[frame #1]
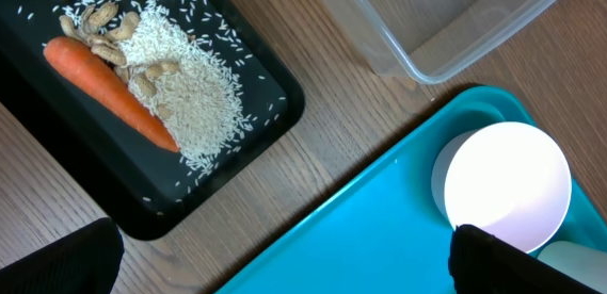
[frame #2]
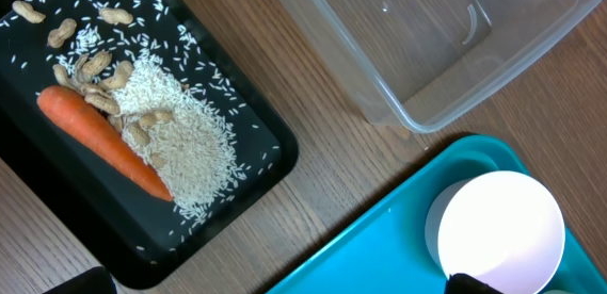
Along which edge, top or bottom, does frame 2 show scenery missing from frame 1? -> top
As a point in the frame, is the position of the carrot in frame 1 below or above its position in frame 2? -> above
